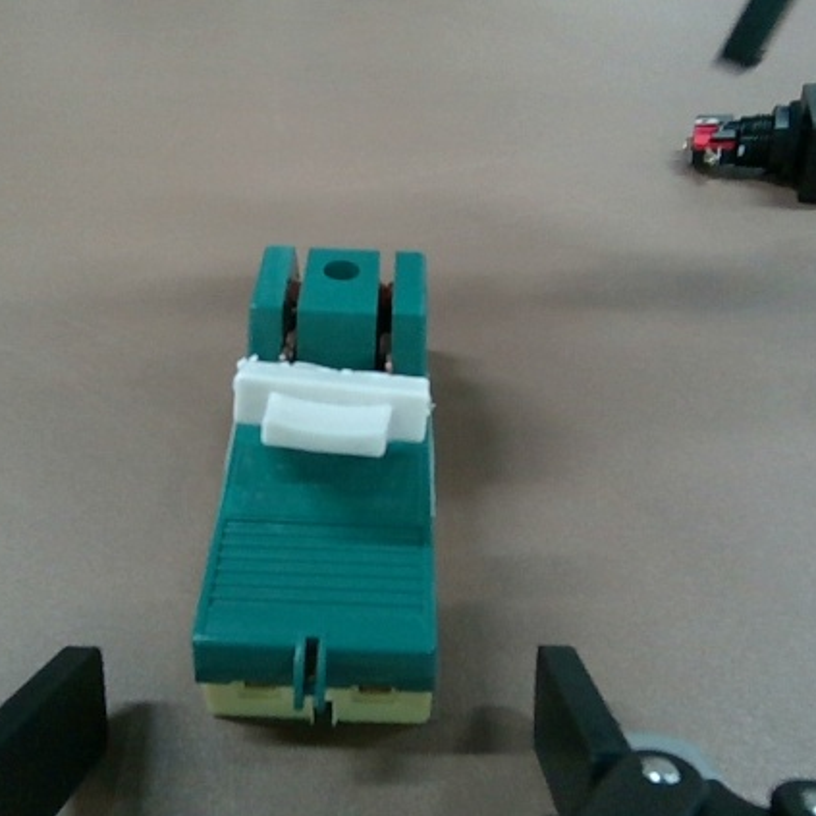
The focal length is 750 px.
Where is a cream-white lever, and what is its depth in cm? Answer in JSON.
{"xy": [328, 408], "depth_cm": 14.1}
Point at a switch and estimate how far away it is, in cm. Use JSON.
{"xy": [319, 591], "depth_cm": 13.7}
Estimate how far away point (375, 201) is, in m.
0.307
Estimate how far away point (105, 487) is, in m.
0.193
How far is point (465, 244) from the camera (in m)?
0.284
